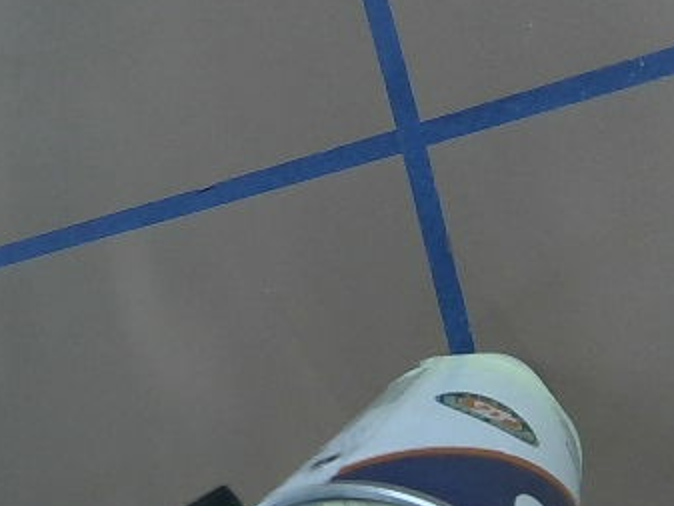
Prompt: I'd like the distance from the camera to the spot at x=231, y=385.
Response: 402 millimetres.

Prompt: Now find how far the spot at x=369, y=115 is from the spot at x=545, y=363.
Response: 121 millimetres.

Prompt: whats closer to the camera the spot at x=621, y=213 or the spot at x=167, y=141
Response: The spot at x=621, y=213.

